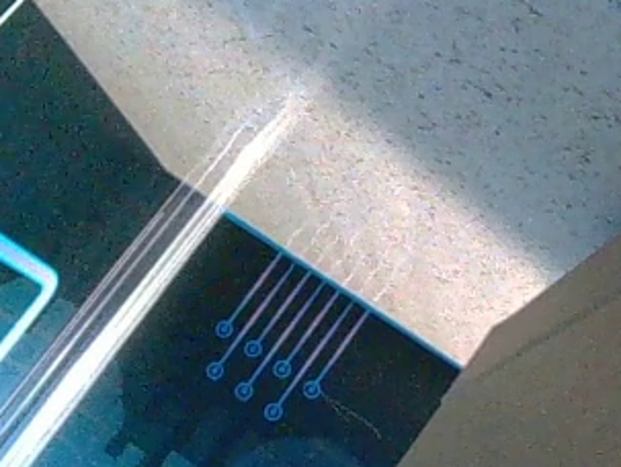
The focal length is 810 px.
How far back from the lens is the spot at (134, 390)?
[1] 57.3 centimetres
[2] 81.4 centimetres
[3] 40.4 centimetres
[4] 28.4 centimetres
2
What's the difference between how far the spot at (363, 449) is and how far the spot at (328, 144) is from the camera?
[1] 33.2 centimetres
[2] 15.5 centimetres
1
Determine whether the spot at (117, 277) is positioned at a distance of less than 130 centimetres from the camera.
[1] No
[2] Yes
2
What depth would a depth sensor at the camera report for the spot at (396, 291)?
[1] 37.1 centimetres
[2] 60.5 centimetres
2
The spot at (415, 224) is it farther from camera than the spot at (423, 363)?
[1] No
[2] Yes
1
